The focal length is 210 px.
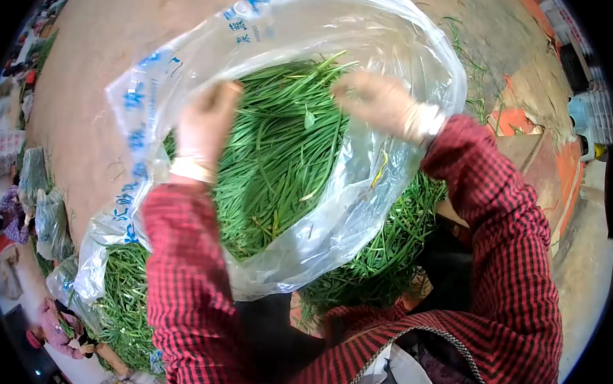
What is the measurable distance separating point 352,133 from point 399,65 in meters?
0.16

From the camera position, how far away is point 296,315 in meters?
0.66

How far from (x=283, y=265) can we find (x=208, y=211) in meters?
0.23

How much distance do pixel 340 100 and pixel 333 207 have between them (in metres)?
0.18

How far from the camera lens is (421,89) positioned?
265 mm

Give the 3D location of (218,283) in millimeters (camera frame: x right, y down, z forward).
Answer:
(-100, 105, 210)

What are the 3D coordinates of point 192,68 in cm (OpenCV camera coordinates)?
(-20.8, -22.6, 29.4)

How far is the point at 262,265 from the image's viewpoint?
0.41 m

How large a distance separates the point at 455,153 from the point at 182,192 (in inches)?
11.96

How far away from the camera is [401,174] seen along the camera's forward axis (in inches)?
13.70

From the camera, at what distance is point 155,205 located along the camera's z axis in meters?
0.18

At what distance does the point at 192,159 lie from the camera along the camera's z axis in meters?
0.20

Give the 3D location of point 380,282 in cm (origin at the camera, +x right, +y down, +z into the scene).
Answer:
(20.4, 24.6, 51.0)

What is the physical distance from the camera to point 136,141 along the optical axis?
0.570ft

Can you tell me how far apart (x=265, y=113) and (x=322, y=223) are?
0.792ft

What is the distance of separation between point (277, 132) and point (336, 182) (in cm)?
15.6

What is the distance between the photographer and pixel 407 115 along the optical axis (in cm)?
23.2

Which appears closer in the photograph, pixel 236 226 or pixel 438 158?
pixel 438 158

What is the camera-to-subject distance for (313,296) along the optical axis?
641mm
